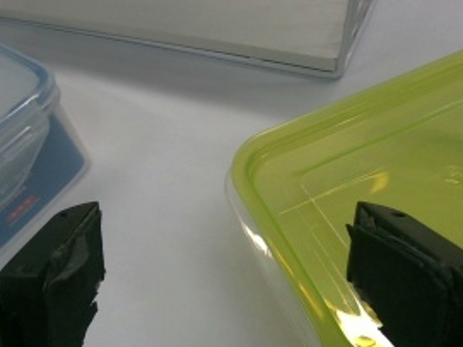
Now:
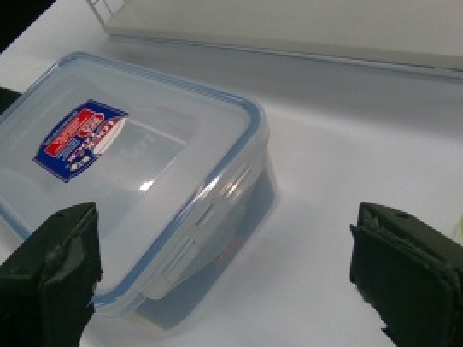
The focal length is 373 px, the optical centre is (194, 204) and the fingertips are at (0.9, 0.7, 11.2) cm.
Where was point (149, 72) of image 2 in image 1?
out of view
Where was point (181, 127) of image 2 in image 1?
out of view
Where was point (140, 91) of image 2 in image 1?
out of view
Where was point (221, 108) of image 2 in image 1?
[18, 72]
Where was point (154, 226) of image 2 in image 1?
out of view
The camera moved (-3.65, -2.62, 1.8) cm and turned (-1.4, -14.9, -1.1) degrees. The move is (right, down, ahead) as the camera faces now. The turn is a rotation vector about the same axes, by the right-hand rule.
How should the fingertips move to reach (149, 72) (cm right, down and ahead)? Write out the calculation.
Match in image 1: out of view, so can't triangulate
Depth by eye ≈ 21.9 cm
Right of the camera = (x - centre x) × depth / focal length = (149 - 194) × 21.9 / 373 = -2.6 cm
Down from the camera = (y - centre y) × depth / focal length = (72 - 204) × 21.9 / 373 = -7.8 cm
Offset = (right, down, depth) - fingertips = (-2.6, -7.8, 21.9) - (0.9, 0.7, 11.2) = (-3.5, -8.5, 10.7) cm
Would closing now pinch that exact spot? no
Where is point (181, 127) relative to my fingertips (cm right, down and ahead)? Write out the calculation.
Match in image 1: out of view, so can't triangulate
Depth by eye ≈ 18.4 cm
Right of the camera = (x - centre x) × depth / focal length = (181 - 194) × 18.4 / 373 = -0.6 cm
Down from the camera = (y - centre y) × depth / focal length = (127 - 204) × 18.4 / 373 = -3.8 cm
Offset = (right, down, depth) - fingertips = (-0.6, -3.8, 18.4) - (0.9, 0.7, 11.2) = (-1.5, -4.5, 7.2) cm
Would closing now pinch that exact spot? no
